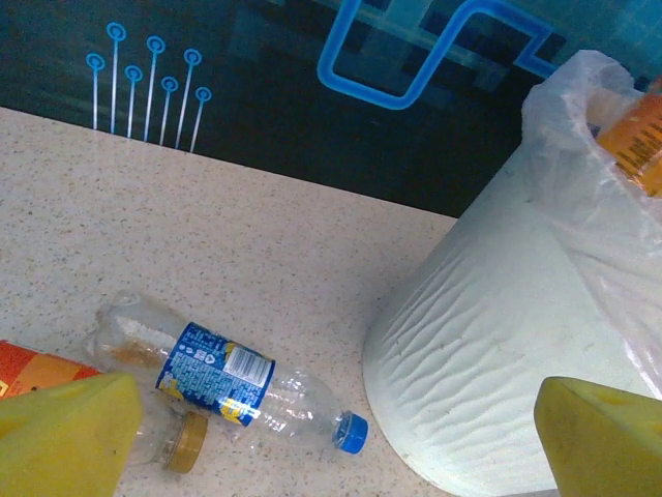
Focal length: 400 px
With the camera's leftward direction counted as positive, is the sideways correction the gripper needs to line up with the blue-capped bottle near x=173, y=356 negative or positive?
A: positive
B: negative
A: positive

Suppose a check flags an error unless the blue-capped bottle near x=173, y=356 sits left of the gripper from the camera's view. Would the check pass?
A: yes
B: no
A: yes

